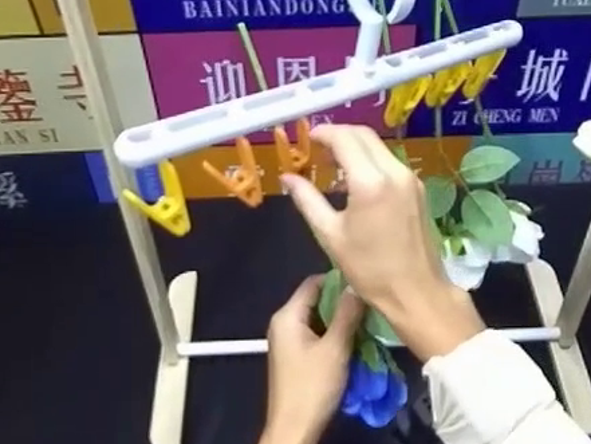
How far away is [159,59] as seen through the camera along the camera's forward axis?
81.5 cm

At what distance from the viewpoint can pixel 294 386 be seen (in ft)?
1.616

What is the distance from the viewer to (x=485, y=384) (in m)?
0.402

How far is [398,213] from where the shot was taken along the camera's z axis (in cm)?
43.8

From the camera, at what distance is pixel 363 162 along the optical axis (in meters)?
0.443

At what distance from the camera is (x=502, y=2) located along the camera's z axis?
761 millimetres

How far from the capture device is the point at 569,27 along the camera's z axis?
0.791m
